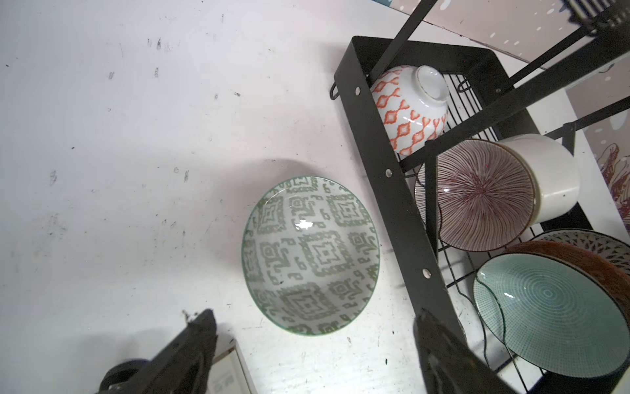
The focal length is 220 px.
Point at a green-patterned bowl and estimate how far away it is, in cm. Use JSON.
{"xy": [310, 255], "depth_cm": 22.6}
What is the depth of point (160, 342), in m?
0.175
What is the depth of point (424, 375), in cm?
8.6
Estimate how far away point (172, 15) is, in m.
0.268
